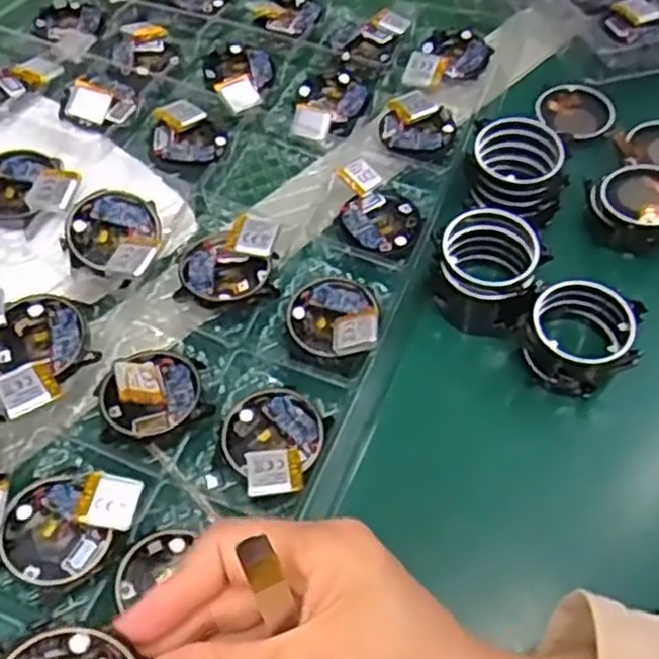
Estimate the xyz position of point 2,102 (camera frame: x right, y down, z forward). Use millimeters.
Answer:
(-181, -126, 447)

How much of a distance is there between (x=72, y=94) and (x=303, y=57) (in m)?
0.14

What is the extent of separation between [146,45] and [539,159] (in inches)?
9.78

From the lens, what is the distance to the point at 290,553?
0.24m

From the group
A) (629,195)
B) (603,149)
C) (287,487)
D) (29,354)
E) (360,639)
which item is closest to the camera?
(360,639)

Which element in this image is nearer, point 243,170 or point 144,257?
point 144,257

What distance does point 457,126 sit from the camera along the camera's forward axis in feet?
1.51

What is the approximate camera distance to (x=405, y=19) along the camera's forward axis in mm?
510

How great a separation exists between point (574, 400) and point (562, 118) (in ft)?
0.62

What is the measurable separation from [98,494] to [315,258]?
0.16 m

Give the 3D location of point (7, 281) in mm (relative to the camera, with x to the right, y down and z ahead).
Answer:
(-155, -23, 389)

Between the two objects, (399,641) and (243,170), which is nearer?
(399,641)

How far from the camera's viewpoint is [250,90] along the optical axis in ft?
1.54

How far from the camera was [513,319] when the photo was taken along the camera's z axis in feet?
1.27

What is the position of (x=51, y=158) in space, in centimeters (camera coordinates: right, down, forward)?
(-14.6, -9.0, 42.2)

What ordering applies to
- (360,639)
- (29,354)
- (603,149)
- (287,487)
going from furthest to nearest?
(603,149), (29,354), (287,487), (360,639)

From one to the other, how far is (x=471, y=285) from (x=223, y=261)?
4.86 inches

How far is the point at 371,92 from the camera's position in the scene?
0.47m

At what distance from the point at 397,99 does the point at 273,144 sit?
7.8 cm

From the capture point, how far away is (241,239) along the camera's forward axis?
15.58 inches

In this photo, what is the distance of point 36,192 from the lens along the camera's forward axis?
0.40 metres

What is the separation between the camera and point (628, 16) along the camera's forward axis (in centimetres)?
46.4

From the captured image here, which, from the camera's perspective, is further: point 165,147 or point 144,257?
point 165,147
